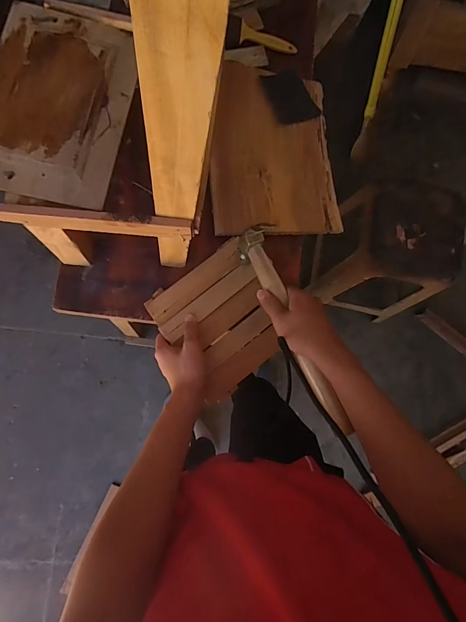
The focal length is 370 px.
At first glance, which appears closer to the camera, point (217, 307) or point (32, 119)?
point (32, 119)

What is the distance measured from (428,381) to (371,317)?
309 millimetres

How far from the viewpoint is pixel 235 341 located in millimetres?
592

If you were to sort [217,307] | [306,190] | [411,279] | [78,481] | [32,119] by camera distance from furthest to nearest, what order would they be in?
[78,481], [411,279], [306,190], [217,307], [32,119]

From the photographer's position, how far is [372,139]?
63.01 inches

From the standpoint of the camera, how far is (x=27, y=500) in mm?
1247

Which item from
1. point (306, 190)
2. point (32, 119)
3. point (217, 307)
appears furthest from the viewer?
point (306, 190)

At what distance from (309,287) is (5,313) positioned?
1144mm

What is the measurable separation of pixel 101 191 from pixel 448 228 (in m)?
0.889

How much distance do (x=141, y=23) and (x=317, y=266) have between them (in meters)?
1.090

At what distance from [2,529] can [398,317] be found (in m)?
1.528

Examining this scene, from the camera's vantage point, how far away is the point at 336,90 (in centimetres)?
162.3

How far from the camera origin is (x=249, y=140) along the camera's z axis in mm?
635

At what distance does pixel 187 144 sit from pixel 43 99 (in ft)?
0.830

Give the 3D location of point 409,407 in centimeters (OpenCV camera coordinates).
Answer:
(61.6, 33.8, 127.6)

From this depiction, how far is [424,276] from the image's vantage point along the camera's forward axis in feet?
2.908

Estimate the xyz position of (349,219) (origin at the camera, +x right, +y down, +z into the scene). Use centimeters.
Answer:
(33.8, -26.6, 106.0)

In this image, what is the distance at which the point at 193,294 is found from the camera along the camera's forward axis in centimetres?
58.9

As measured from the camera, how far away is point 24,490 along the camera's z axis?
1254 mm

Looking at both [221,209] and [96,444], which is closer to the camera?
[221,209]

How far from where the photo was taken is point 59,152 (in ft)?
1.259

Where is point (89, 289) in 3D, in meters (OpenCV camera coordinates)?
(-0.235, -0.035, 0.597)

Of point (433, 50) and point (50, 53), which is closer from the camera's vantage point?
point (50, 53)
